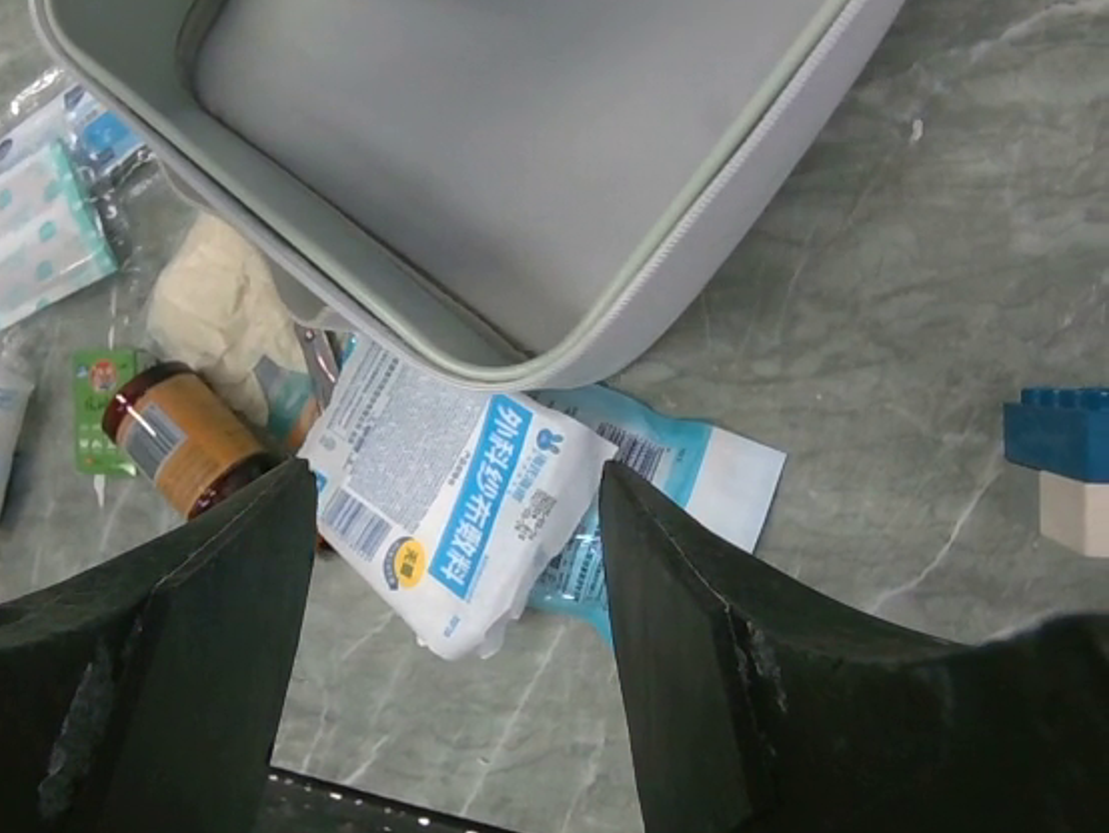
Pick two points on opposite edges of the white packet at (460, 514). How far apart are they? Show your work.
Real size ≈ 10.4 cm
Opposite edges: (308, 436), (549, 560)
Size in the image = √((549 - 308)² + (560 - 436)²) = 271 px
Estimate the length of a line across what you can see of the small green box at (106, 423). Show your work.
Real size ≈ 5.7 cm
Opposite edges: (106, 349), (106, 473)
Size in the image = 473 - 349 = 124 px
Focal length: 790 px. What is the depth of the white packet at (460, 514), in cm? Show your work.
Distance = focal length · real size / size in the image = 790 · 10.4 / 271 = 30.3 cm
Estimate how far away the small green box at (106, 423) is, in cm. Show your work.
Distance = focal length · real size / size in the image = 790 · 5.7 / 124 = 36.3 cm
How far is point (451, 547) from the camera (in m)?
0.283
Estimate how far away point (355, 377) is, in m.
0.305
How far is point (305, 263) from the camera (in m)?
0.246
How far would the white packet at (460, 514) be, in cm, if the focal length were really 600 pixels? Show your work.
Distance = focal length · real size / size in the image = 600 · 10.4 / 271 = 23.0 cm
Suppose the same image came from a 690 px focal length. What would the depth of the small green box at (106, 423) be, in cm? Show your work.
Distance = focal length · real size / size in the image = 690 · 5.7 / 124 = 31.7 cm
